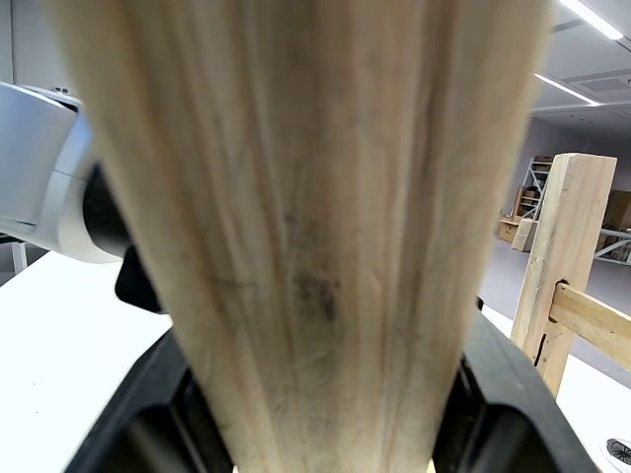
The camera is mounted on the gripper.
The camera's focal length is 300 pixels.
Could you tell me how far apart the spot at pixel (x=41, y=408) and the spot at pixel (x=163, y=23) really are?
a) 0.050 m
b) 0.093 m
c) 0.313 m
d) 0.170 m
c
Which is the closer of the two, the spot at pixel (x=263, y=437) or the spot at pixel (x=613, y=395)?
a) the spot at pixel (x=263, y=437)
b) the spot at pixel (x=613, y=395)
a
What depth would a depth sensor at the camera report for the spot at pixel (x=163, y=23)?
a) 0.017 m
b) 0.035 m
b
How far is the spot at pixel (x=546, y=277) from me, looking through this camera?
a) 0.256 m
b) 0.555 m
a
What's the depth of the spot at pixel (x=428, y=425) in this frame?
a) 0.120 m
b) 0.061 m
b
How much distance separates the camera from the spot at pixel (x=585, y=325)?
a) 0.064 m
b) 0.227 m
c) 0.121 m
b
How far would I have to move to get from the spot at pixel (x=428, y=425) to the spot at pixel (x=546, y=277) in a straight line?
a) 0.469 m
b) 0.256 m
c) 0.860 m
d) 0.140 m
b
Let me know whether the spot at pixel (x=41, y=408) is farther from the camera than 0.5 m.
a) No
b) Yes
a
